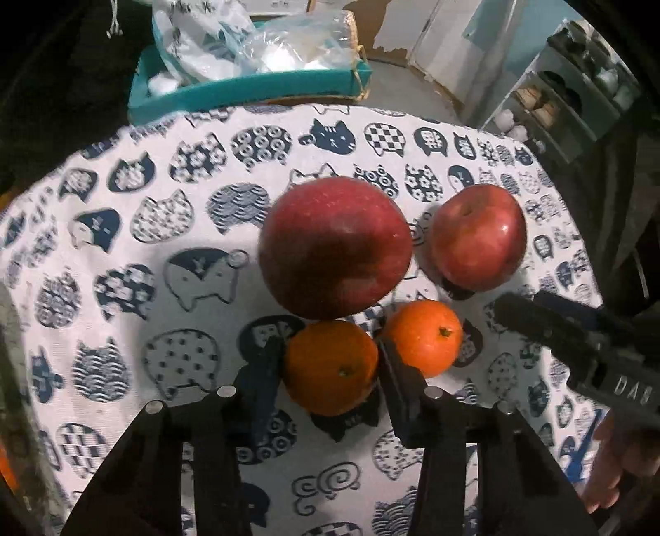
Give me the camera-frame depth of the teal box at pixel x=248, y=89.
23.8 cm.
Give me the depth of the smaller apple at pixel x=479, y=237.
12.3 cm.
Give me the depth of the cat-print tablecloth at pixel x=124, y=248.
11.4 cm.
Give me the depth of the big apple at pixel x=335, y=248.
8.9 cm.
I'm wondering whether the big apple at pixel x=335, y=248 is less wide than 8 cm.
Yes.
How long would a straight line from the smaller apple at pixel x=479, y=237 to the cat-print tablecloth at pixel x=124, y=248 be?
20.6 cm.
